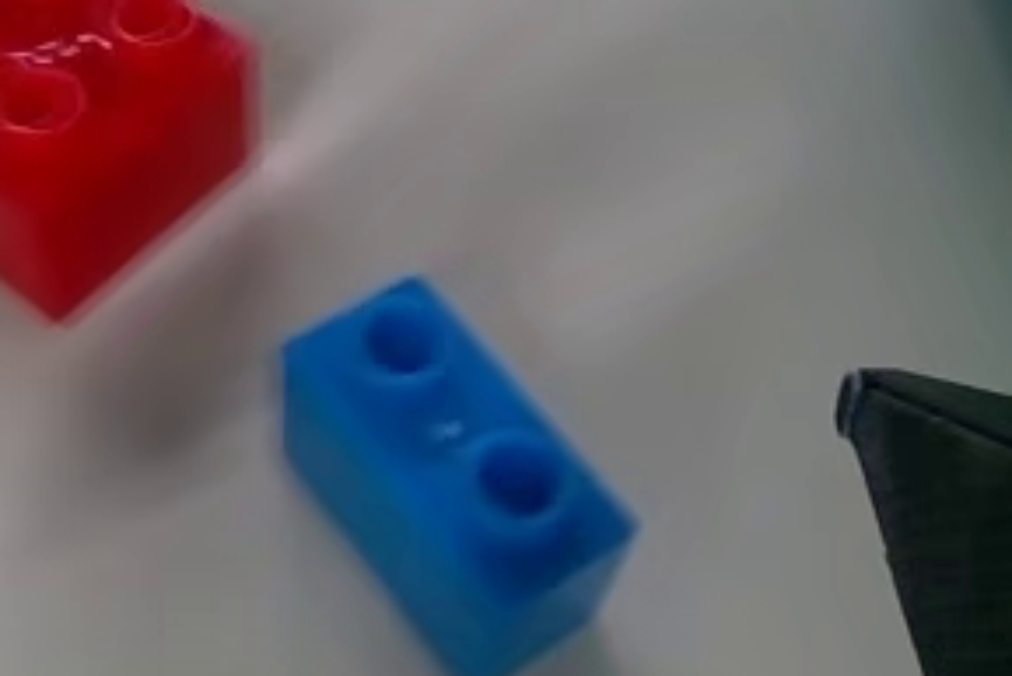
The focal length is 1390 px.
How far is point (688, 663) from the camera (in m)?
0.129
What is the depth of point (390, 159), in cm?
16.5
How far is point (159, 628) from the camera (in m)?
0.132
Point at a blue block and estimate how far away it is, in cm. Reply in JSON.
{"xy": [460, 485], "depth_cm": 11.7}
